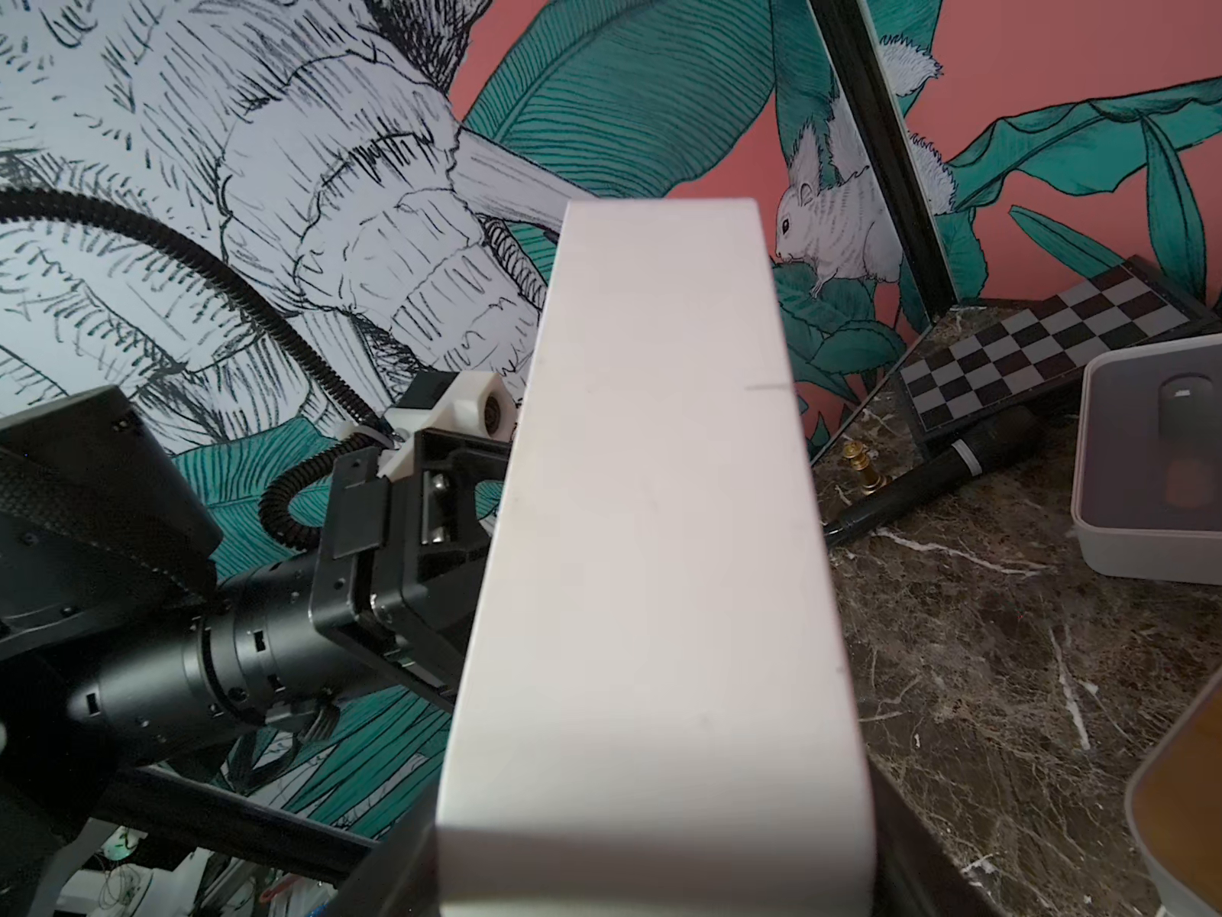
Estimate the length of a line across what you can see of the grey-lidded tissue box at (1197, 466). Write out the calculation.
True size: about 19.0 cm
Edge pixels: (1180, 340), (1214, 584)
Size in pixels = sqrt((1214 - 1180)^2 + (584 - 340)^2) = 246 px
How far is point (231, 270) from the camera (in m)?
0.398
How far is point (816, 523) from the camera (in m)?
0.090
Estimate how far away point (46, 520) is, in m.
0.146
